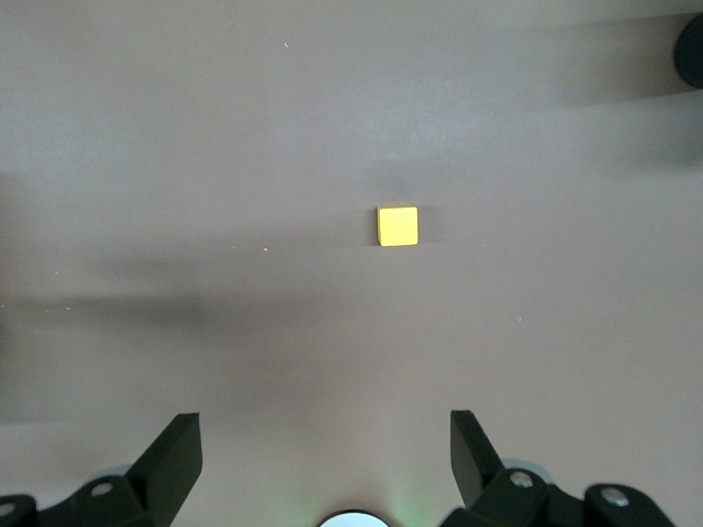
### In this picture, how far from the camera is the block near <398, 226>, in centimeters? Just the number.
55.9

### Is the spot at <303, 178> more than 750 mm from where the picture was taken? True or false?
False

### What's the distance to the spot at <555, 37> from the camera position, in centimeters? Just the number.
55.4

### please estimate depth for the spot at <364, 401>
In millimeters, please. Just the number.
668

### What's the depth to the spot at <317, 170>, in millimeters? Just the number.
592

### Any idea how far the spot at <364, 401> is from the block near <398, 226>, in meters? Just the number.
0.289

